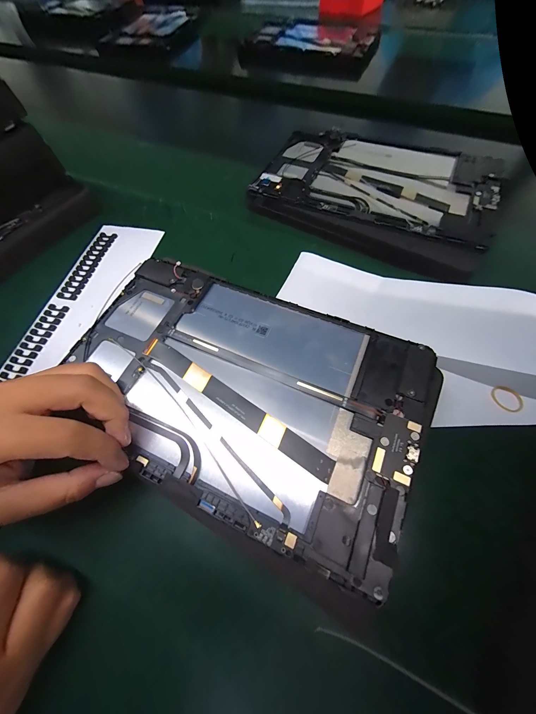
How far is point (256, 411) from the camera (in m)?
0.170
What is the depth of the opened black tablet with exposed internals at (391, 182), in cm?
29.0
